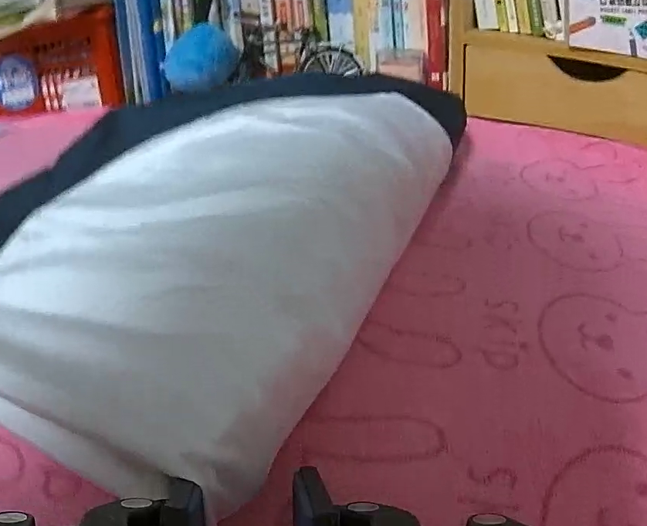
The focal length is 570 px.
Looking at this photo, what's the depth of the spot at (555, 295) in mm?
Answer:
Approximately 261 mm.
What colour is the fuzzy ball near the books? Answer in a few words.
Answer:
Bright blue
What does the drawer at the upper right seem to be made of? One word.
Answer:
Wood
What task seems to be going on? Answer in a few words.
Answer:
Handling or folding fabric
